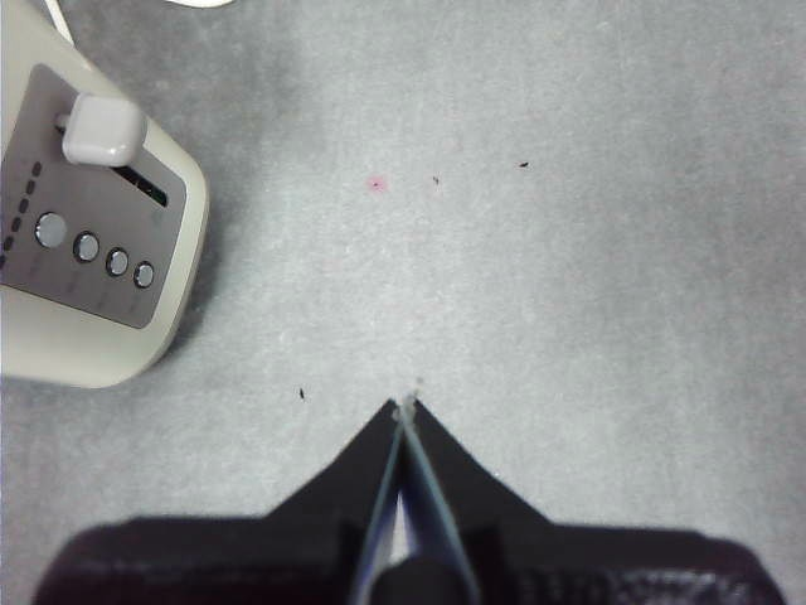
Q: How far forward of the tool tip is the button at (52, 227), along the tool axis in cm? Roughly is fine.
A: 10cm or so.
Q: sideways move needed to align with the button at (52, 227) in cm? Roughly is fine.
A: 14cm to the left.
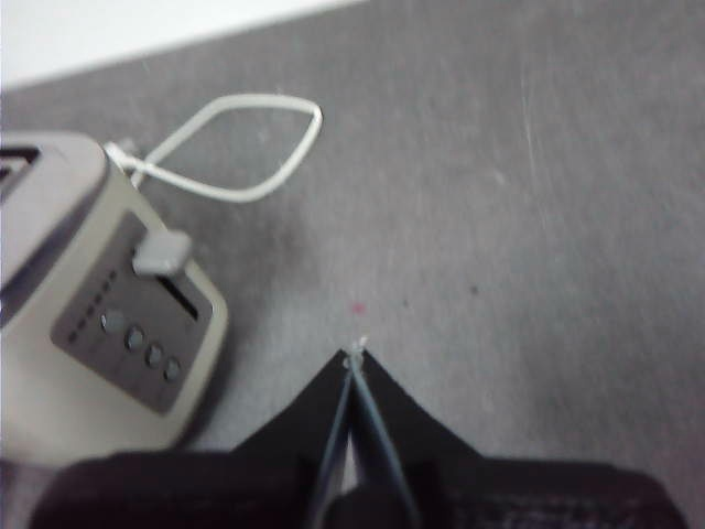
Q: How far forward of the tool tip is the button at (111, 320), along the tool axis in cm? Roughly is fine.
A: 12cm or so.
Q: sideways move needed to align with the button at (111, 320) in cm? Roughly is fine.
A: 13cm to the left.
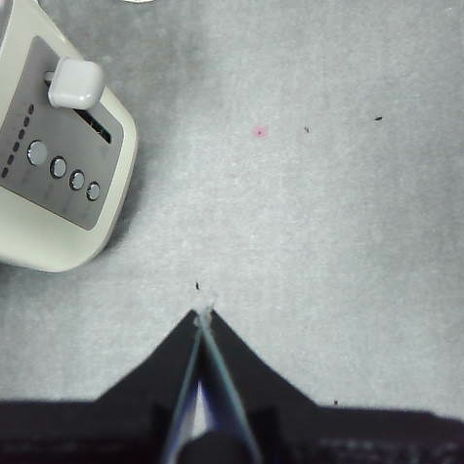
Q: How far forward of the tool tip is the toaster at (14, 142), along the tool axis in cm? Roughly is fine.
A: 12cm or so.
Q: sideways move needed to align with the toaster at (14, 142) in cm? Roughly is fine.
A: 10cm to the left.
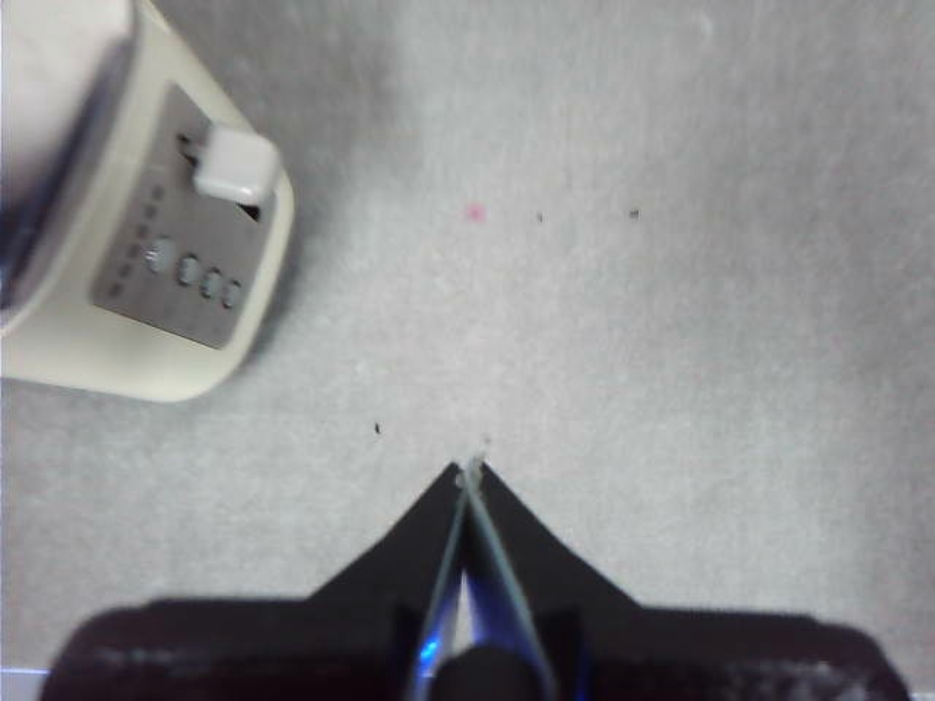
Q: How far forward of the tool tip is the button at (161, 254), along the tool axis in cm? Roughly is fine.
A: 13cm or so.
Q: sideways move needed to align with the button at (161, 254) in cm? Roughly is fine.
A: 12cm to the left.
